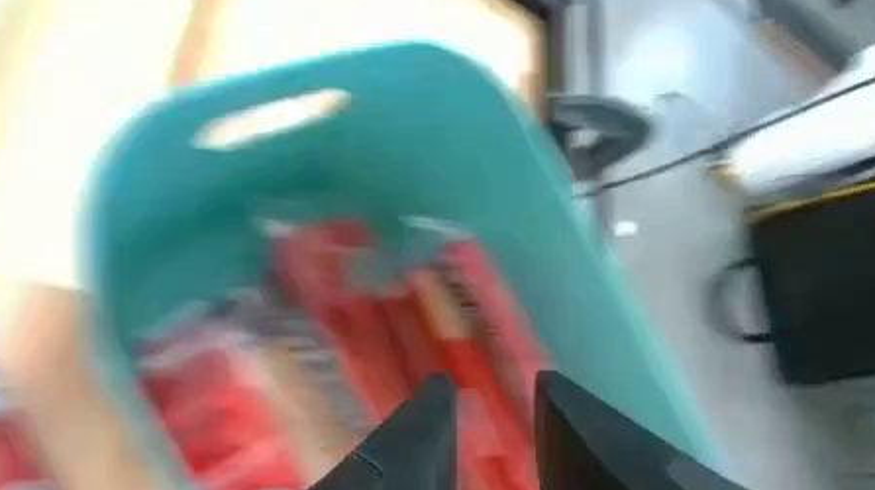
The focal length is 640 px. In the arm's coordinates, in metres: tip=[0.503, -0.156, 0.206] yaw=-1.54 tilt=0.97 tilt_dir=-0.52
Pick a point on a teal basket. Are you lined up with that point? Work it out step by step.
Teal basket: at (350, 75)
Spot straight below the gripper: (193, 485)
Offset right in the picture ≈ 0.011 m
Offset up in the picture ≈ 0.140 m
Picture right, in the arm's axes = (cos(yaw), sin(yaw)) = (cos(-1.54), sin(-1.54)) = (0.031, -1.000)
Picture up, in the arm's axes = (-sin(yaw), cos(yaw)) = (1.000, 0.031)
Move = offset right × picture right + offset up × picture up = 0.011 × (0.031, -1.000) + 0.140 × (1.000, 0.031) = (0.140, -0.007) m
Goal = tip + move = (0.503, -0.156) + (0.140, -0.007) = (0.643, -0.163) m
Distance to move = √(0.140² + (-0.007)²) = 0.140 m
Lined up (within 0.02 m)? 0.140 ≥ 0.02, so no
